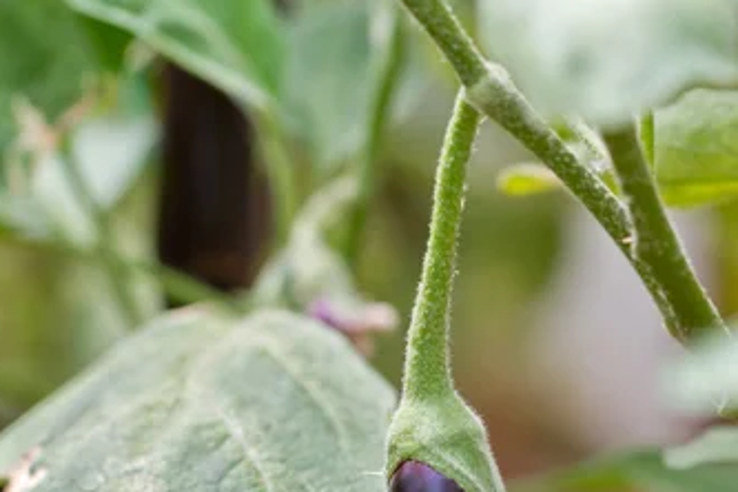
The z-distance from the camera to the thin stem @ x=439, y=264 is 66 centimetres.
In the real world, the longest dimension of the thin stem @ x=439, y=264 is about 8 centimetres.
